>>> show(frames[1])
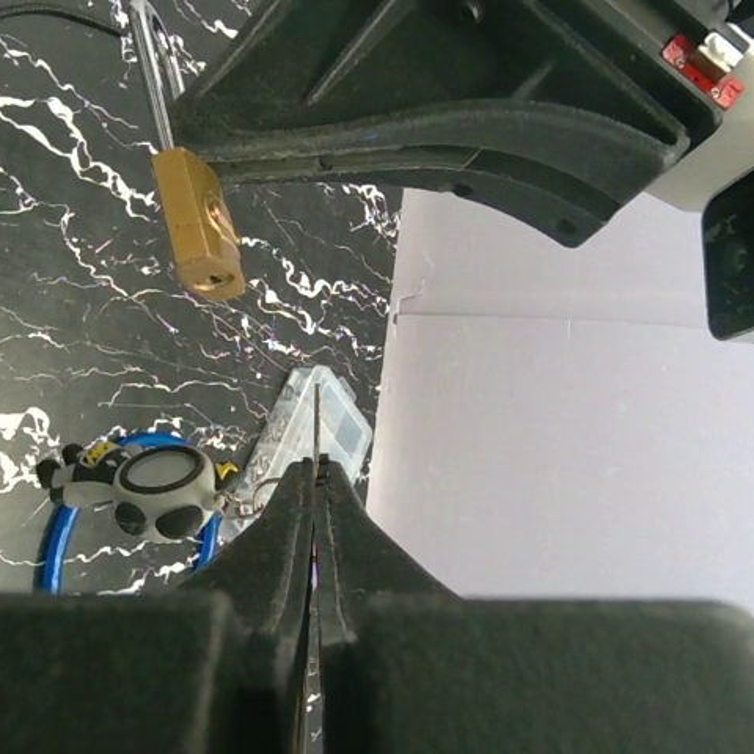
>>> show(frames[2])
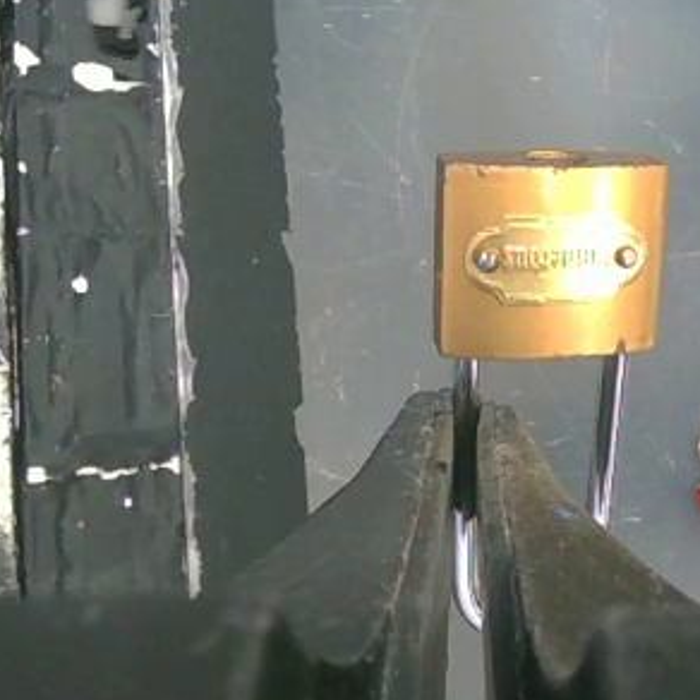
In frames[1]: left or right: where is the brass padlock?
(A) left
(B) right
A
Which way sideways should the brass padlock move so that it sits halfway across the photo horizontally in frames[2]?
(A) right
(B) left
B
